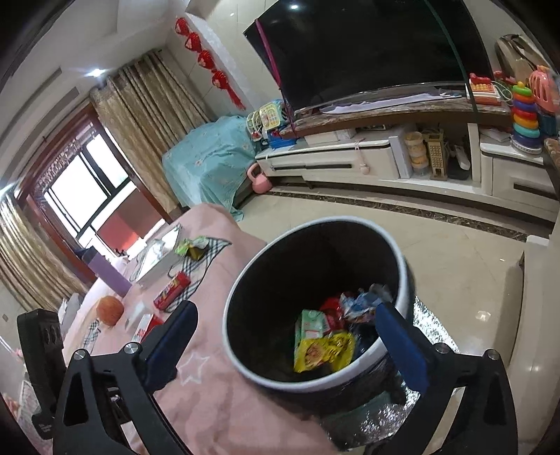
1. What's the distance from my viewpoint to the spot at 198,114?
About 216.4 cm
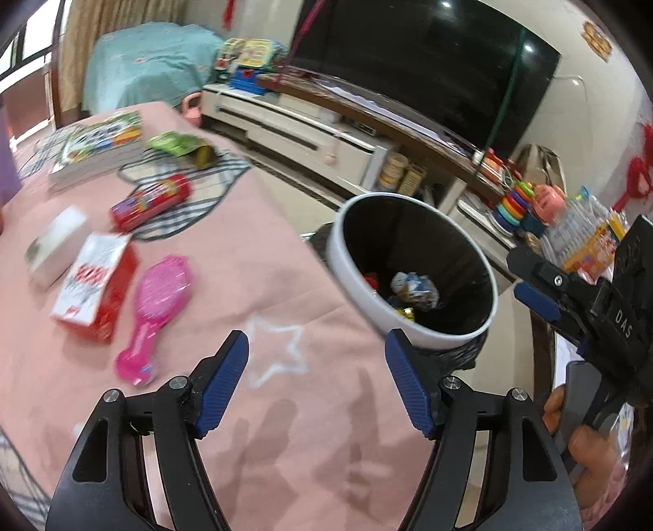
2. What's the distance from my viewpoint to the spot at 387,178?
About 102.0 cm
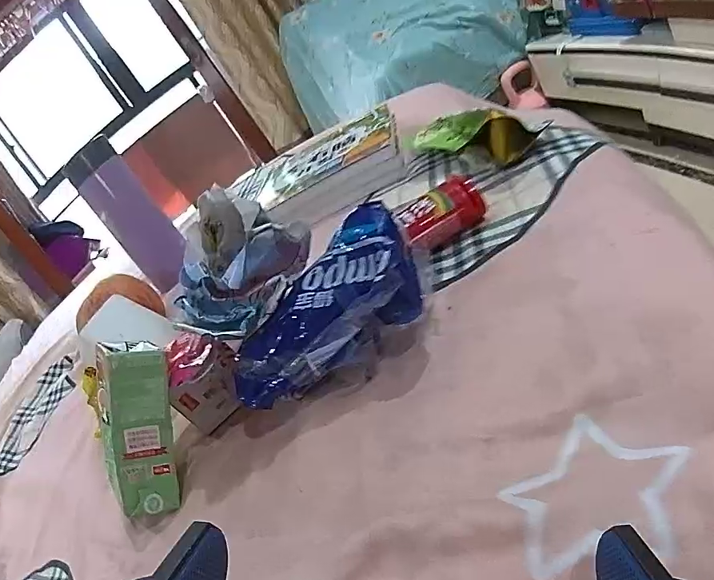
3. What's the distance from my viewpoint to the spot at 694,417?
About 11.6 cm
